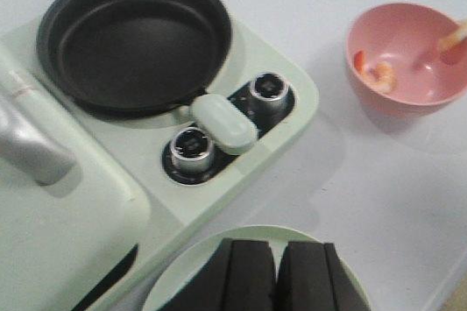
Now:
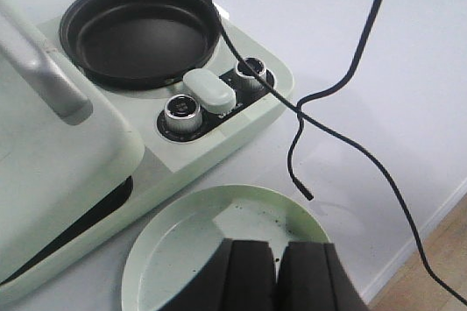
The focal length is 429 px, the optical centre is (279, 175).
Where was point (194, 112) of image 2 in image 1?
[206, 150]
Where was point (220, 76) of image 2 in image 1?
[233, 96]
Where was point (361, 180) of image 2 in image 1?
[393, 207]
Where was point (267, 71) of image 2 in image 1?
[288, 87]
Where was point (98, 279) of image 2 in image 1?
out of view
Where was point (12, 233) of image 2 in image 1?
out of view
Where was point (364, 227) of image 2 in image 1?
[399, 265]
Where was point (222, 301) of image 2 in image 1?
on the gripper
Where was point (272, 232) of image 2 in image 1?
hidden
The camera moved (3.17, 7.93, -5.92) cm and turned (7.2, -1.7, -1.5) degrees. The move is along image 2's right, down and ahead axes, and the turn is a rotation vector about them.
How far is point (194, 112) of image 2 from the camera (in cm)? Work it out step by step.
Same point in image 1: (206, 150)
Lens distortion: small
Without the rotation = (206, 150) rotated by (-7.2, 1.7, 1.5) degrees = (219, 202)
Shift in y = 202 - 112 = 90 px
Pixels from centre = 202 - 175 = 27 px
Depth = (focal length * move down - pixels from centre * move ahead) / shift = (429 * 7.93 - 27 * (-5.92)) / 90 = (3401.97 - (-159.84)) / 90 = 3561.81 / 90 = 39.6 cm
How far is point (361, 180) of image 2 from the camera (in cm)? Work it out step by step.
Same point in image 1: (393, 207)
Lens distortion: small
Without the rotation = (393, 207) rotated by (-7.2, 1.7, 1.5) degrees = (407, 266)
Shift in y = 266 - 180 = 86 px
Pixels from centre = 266 - 175 = 91 px
Depth = (focal length * move down - pixels from centre * move ahead) / shift = (429 * 7.93 - 91 * (-5.92)) / 86 = (3401.97 - (-538.72)) / 86 = 3940.69 / 86 = 45.8 cm
